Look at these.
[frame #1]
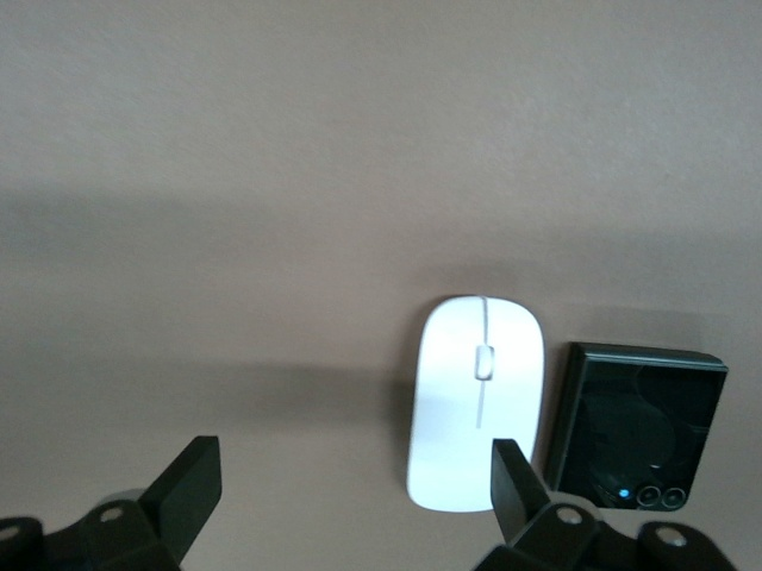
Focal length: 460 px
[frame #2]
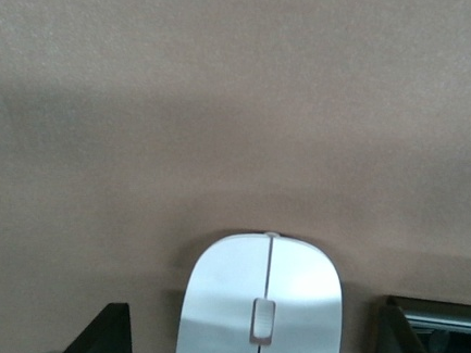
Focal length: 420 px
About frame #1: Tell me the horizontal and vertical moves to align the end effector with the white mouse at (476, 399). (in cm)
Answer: 5.1 centimeters to the right and 1.0 centimeters up, roughly.
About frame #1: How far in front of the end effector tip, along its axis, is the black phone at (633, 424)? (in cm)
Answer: 6.0 centimeters or so.
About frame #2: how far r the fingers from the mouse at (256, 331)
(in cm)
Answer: About 2.3 centimeters straight-line.
